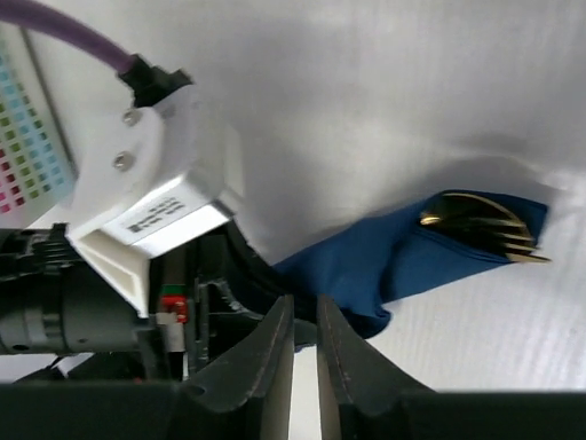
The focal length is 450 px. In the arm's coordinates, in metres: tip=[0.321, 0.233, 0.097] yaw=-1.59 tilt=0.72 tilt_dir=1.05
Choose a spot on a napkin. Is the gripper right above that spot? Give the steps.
Napkin: pixel (398, 260)
Going straight down, the gripper lands at: (409, 220)
Error right in the picture ≈ -0.003 m
Error up in the picture ≈ -0.021 m
Picture right, in the arm's axes = (cos(yaw), sin(yaw)) = (cos(-1.59), sin(-1.59)) = (-0.019, -1.000)
Picture up, in the arm's axes = (-sin(yaw), cos(yaw)) = (1.000, -0.019)
Move = error right × picture right + error up × picture up = -0.003 × (-0.019, -1.000) + (-0.021) × (1.000, -0.019) = (-0.021, 0.003) m
Goal = tip + move = (0.321, 0.233) + (-0.021, 0.003) = (0.300, 0.236) m
Length of the move = √((-0.021)² + 0.003²) = 0.021 m
Lined up (within 0.02 m)? 0.021 ≥ 0.02, so no
